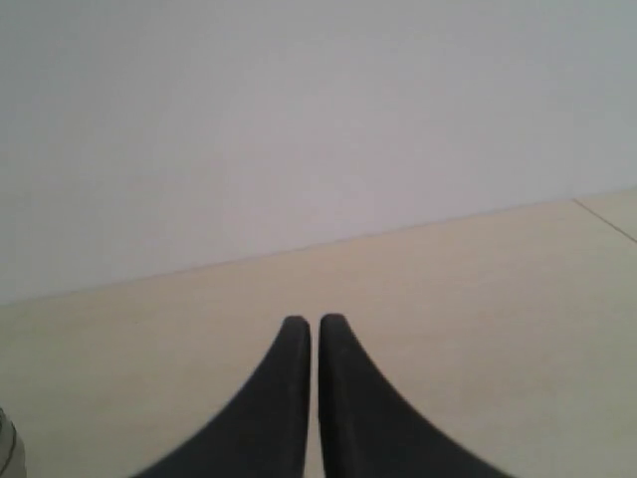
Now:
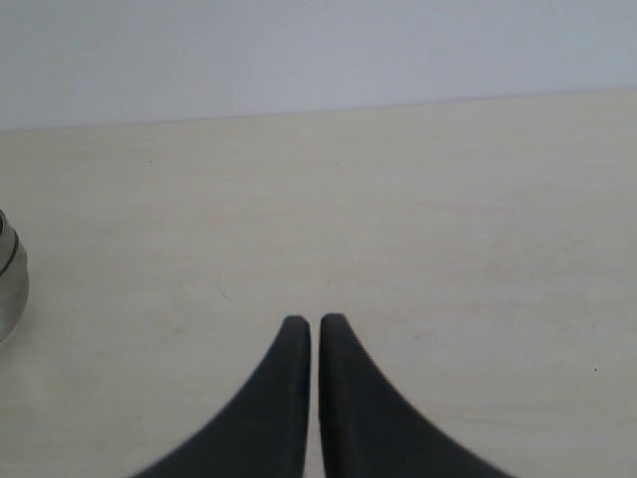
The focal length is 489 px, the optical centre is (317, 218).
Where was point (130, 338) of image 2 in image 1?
out of view
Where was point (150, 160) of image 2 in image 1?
[136, 321]
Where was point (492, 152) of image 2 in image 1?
[451, 275]
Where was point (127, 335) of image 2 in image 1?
out of view
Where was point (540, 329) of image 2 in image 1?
[518, 456]
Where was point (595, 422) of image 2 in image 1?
out of view
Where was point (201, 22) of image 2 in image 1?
[177, 189]
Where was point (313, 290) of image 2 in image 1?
hidden
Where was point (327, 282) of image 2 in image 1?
hidden
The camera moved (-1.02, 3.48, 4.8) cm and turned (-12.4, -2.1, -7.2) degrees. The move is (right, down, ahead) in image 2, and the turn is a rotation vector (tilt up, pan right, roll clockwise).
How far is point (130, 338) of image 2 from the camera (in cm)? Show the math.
Match in image 1: out of view, so can't triangulate
Estimated depth: about 36.1 cm
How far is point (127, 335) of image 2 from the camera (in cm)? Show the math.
Match in image 1: out of view, so can't triangulate
Estimated depth: about 36.3 cm
